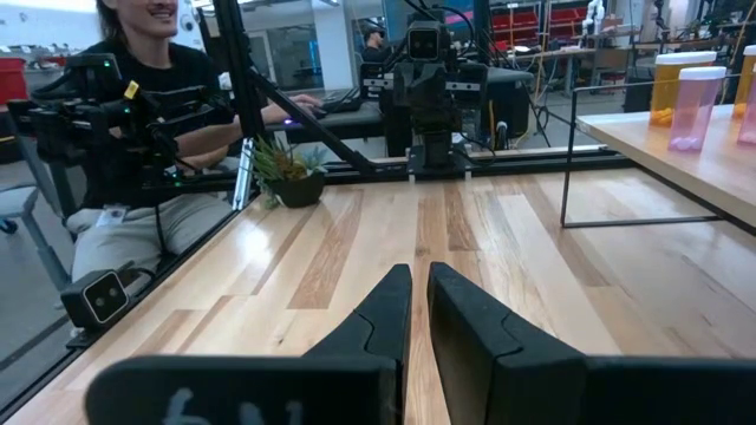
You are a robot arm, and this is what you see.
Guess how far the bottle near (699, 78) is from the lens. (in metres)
0.276 metres

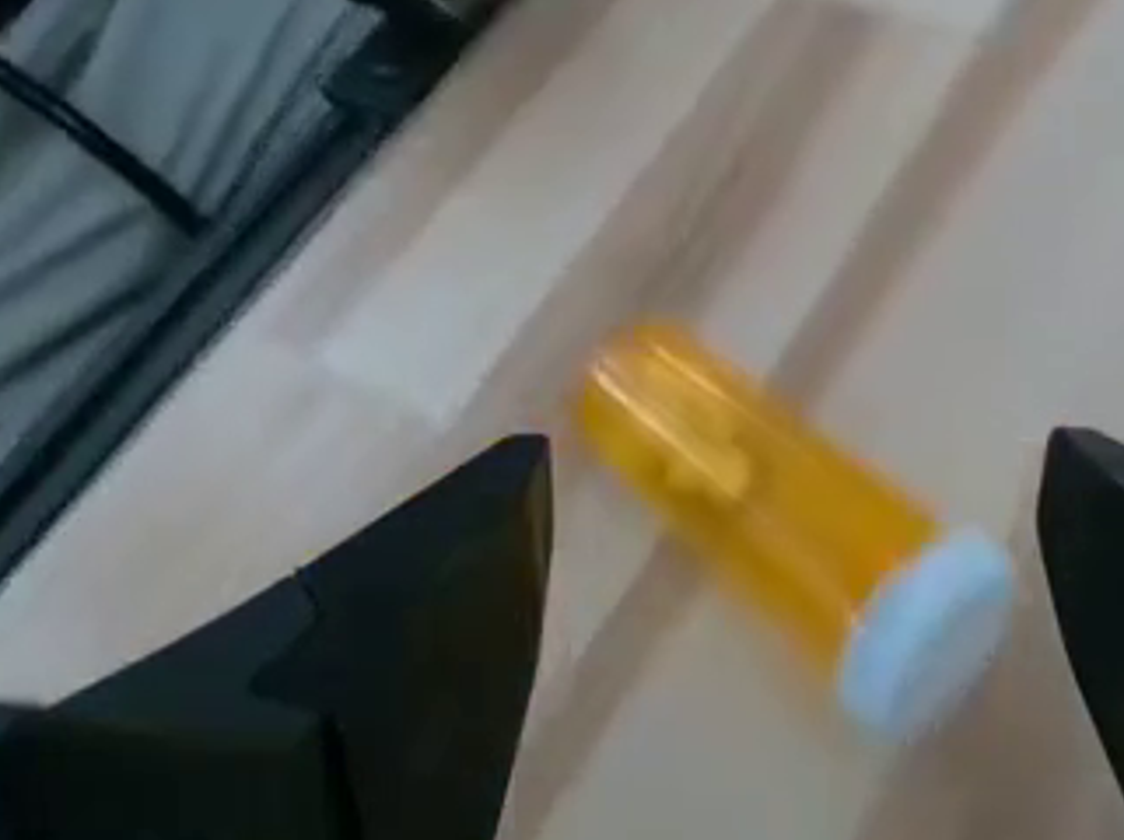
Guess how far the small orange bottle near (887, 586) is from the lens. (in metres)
0.131 metres

